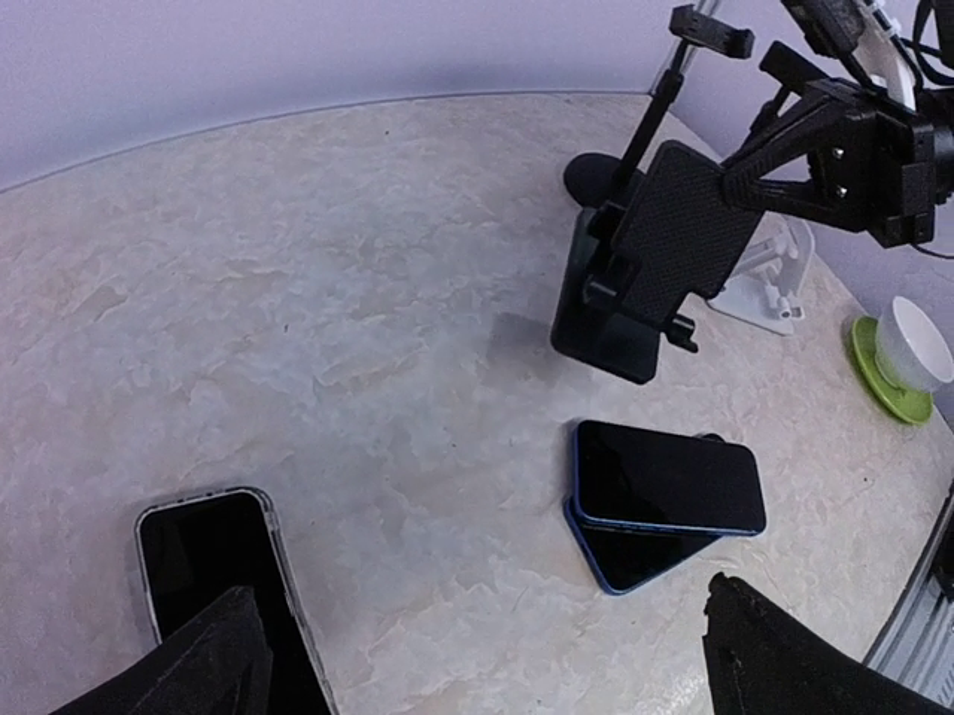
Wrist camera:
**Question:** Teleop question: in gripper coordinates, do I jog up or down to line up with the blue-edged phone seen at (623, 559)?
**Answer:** down

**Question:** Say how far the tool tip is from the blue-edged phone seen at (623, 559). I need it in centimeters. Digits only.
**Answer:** 22.5

